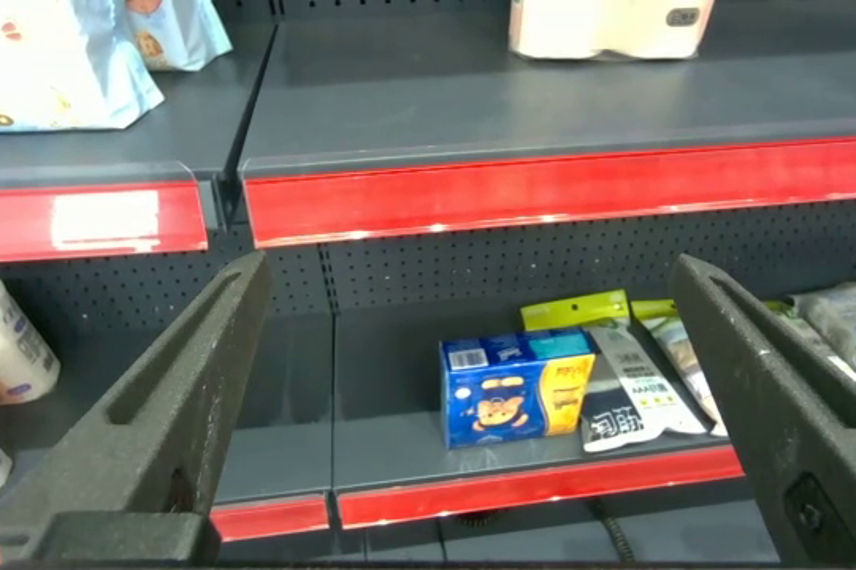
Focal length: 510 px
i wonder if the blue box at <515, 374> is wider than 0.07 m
yes

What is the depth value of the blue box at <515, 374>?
It's roughly 0.547 m from the lens.

